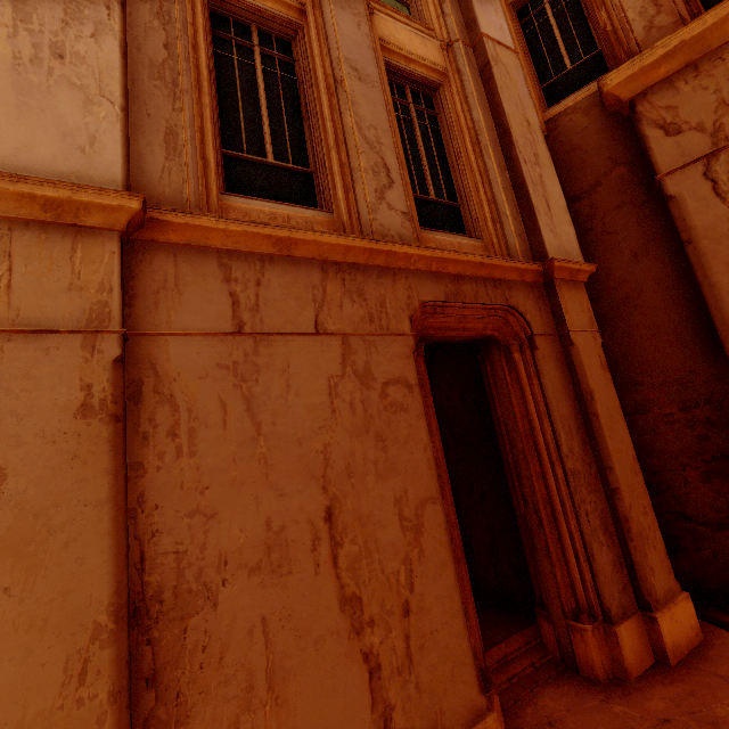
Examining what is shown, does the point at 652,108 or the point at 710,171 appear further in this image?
the point at 652,108

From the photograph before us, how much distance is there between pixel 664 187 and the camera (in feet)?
17.1

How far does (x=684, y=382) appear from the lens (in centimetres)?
518

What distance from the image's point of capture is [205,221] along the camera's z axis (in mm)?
2822

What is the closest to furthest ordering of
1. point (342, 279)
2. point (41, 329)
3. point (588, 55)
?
point (41, 329)
point (342, 279)
point (588, 55)

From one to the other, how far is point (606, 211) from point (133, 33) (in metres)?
6.55

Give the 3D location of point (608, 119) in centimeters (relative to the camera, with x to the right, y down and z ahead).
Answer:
(403, -405, 601)

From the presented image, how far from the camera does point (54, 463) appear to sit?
2014mm

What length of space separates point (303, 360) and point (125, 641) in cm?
203

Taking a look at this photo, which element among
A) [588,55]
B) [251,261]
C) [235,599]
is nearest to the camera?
[235,599]

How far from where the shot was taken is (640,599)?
403 centimetres

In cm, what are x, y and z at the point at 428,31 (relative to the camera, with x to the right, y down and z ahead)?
(103, -531, 581)

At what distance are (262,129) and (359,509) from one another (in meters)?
4.07

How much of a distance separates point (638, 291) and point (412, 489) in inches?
197

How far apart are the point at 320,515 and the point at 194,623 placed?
39.0 inches

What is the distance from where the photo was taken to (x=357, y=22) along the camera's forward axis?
4.59 m

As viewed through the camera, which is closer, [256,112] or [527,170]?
[256,112]

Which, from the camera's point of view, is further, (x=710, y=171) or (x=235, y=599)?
(x=710, y=171)

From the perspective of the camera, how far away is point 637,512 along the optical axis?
14.0ft

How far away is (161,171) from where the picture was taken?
2.91m

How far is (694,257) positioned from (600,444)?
9.95ft

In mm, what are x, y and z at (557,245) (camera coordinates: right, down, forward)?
(2609, -1609, 4926)

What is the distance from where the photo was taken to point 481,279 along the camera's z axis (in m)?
4.35
